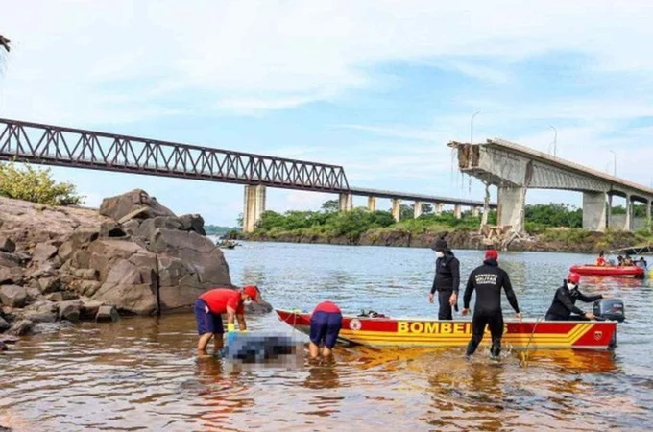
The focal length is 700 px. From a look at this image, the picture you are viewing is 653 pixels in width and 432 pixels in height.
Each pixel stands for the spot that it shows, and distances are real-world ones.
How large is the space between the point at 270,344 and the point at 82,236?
35.3ft

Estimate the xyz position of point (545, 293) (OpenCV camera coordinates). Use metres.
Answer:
(10.28, 3.62, 32.91)

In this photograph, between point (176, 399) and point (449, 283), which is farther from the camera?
point (449, 283)

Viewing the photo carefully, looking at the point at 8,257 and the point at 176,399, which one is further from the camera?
the point at 8,257

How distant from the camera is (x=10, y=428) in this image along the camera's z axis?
8.08 m

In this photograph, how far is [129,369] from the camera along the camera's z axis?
12094 mm

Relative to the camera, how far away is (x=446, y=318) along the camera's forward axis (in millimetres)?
15141

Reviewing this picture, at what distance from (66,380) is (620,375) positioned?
373 inches

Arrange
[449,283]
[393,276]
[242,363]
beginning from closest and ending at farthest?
[242,363]
[449,283]
[393,276]

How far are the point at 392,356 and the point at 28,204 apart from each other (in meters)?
15.4

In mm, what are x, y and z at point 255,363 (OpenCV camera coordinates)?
(-1229, 2566, 12227)

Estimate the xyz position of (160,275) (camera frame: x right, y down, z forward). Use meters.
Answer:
(-4.78, 1.71, 20.28)

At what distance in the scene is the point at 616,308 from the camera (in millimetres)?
15711

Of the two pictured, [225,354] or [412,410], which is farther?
[225,354]

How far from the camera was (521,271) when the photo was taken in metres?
52.3

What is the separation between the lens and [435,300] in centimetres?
2898

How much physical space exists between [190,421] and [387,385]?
3715 mm

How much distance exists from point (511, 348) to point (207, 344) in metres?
6.19

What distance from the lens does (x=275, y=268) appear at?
48906mm

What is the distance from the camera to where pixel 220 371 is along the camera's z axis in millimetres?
11914

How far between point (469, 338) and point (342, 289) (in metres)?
18.4

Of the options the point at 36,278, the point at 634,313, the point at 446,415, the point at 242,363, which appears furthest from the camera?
the point at 634,313

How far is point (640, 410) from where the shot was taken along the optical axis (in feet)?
32.5
